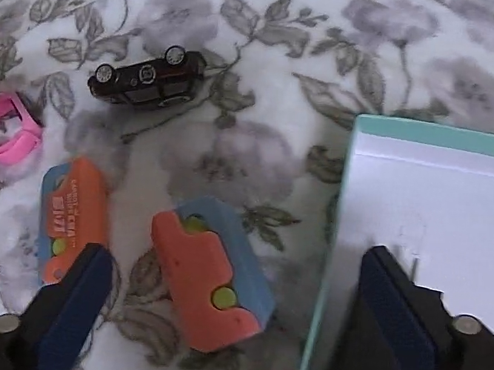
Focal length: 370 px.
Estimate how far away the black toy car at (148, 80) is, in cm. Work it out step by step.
Physical span ≈ 2.9 cm
Edge pixels: (143, 61), (156, 108)
Span in the image = √((156 − 143)² + (108 − 61)²) = 49 px
Distance from the camera = focal length × physical span / span in the image = 370 × 2.9 / 49 = 21.9 cm
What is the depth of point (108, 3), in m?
0.28
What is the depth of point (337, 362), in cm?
12.1
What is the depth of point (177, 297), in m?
0.16
